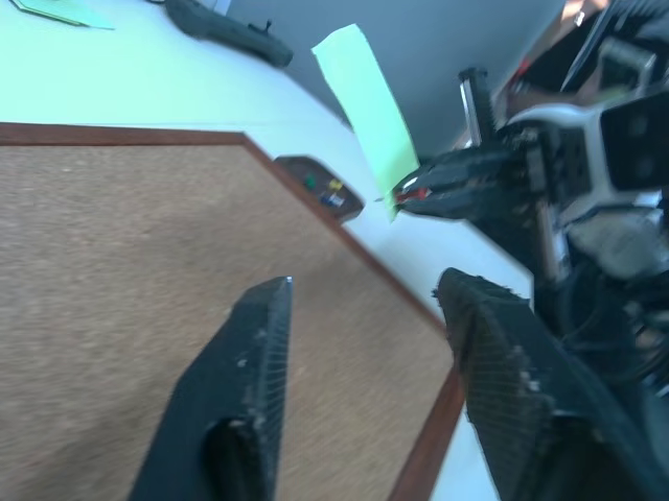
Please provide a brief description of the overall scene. A brown, speckled board with a dark reddish-brown frame lies on a white surface, with a small container of colourful items beside it. On the right, a robotic arm holds a piece of light green paper, while the dark fingers of the camera's own gripper appear in the foreground.
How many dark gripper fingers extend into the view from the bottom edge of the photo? Two fingers
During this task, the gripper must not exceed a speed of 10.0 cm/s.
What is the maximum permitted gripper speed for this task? 10.0 cm/s
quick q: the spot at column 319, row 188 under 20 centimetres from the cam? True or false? false
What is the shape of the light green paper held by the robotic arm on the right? The paper is roughly rectangular.
